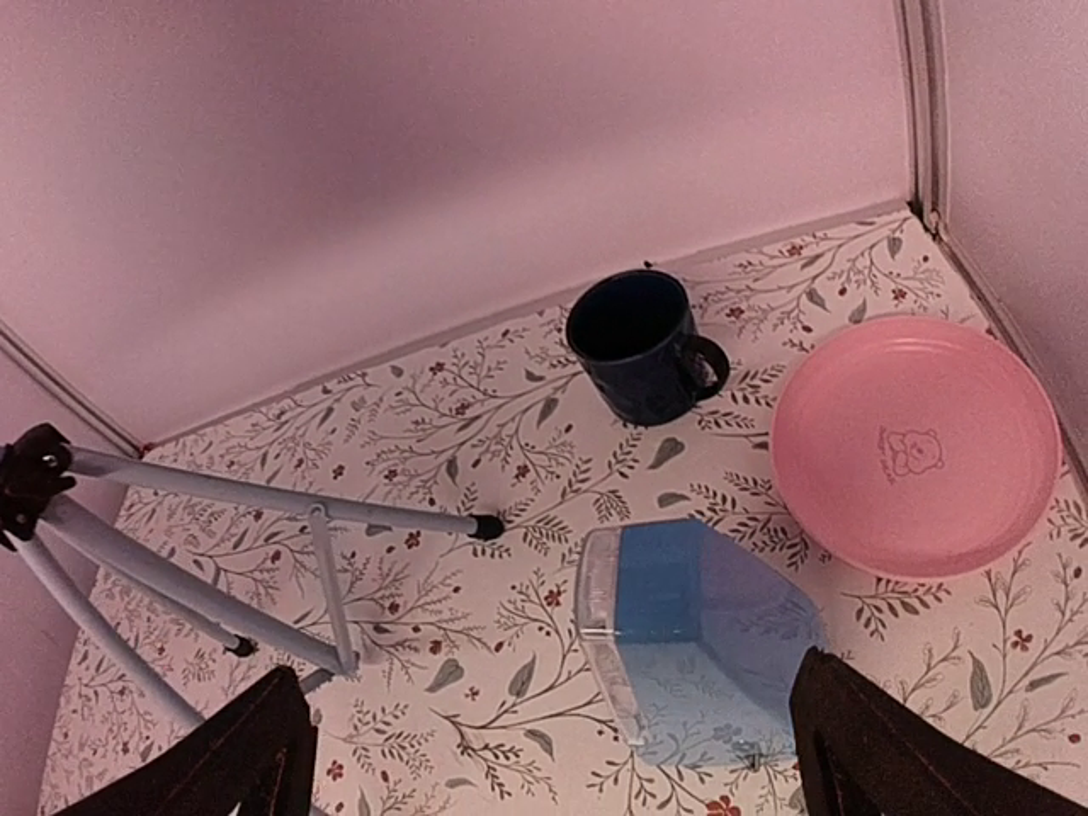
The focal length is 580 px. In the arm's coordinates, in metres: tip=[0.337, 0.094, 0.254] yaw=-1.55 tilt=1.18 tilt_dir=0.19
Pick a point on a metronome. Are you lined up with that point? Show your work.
Metronome: at (697, 655)
Spot straight below the gripper: (727, 764)
Error right in the picture ≈ 0.015 m (measured in the arm's xy plane; from this camera angle, the point appears left of the landing spot)
Error up in the picture ≈ 0.023 m
Picture right, in the arm's axes = (cos(yaw), sin(yaw)) = (cos(-1.55), sin(-1.55)) = (0.021, -1.000)
Picture up, in the arm's axes = (-sin(yaw), cos(yaw)) = (1.000, 0.021)
Move = error right · picture right + error up · picture up = 0.015 · (0.021, -1.000) + 0.023 · (1.000, 0.021) = (0.023, -0.015) m
Target = tip + move = (0.337, 0.094) + (0.023, -0.015) = (0.360, 0.079) m
Distance to move = √(0.023² + (-0.015)²) = 0.027 m
Lined up (within 0.02 m)? 0.027 ≥ 0.02, so no
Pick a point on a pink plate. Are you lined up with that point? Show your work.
Pink plate: at (913, 444)
Spot straight below the gripper: (727, 764)
Error right in the picture ≈ 0.158 m
Error up in the picture ≈ 0.170 m
Picture right, in the arm's axes = (cos(yaw), sin(yaw)) = (cos(-1.55), sin(-1.55)) = (0.021, -1.000)
Picture up, in the arm's axes = (-sin(yaw), cos(yaw)) = (1.000, 0.021)
Move = error right · picture right + error up · picture up = 0.158 · (0.021, -1.000) + 0.170 · (1.000, 0.021) = (0.173, -0.154) m
Target = tip + move = (0.337, 0.094) + (0.173, -0.154) = (0.510, -0.060) m
Distance to move = √(0.173² + (-0.154)²) = 0.232 m
Lined up (within 0.02 m)? 0.232 ≥ 0.02, so no
